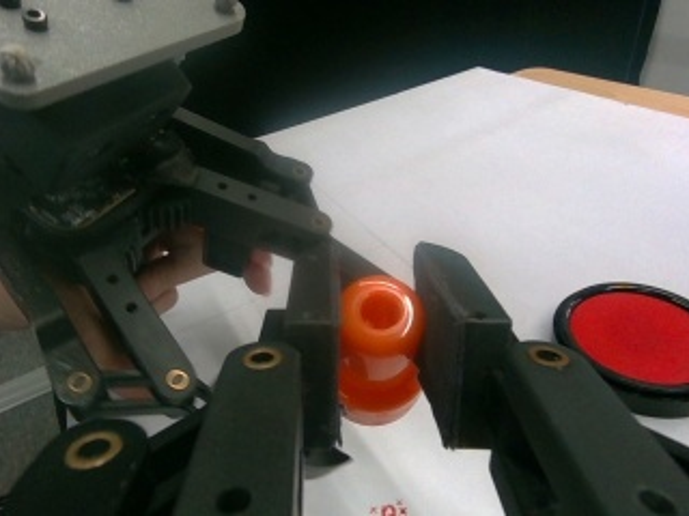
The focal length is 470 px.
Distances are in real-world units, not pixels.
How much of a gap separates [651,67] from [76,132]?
180.5 cm

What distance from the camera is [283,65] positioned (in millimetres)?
605

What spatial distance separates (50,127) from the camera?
100 mm

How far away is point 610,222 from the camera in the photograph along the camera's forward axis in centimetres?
29.5

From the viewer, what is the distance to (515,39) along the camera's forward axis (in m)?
0.890

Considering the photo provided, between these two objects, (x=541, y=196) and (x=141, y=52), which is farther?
(x=541, y=196)

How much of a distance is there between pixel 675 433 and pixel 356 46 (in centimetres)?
61.0

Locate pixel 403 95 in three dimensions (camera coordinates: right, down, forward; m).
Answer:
(0.066, -0.183, 0.527)

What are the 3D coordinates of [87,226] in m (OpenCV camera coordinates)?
(-0.069, -0.008, 0.124)

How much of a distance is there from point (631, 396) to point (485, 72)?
0.464 m

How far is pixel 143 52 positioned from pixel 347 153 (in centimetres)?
34.0

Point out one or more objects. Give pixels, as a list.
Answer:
- orange stamp (380, 323)

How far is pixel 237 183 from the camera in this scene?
0.150 m

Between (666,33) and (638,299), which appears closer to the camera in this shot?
(638,299)

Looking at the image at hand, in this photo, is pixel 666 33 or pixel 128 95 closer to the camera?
pixel 128 95

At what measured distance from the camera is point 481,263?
280 mm

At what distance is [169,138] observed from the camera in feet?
0.467

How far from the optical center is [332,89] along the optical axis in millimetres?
665
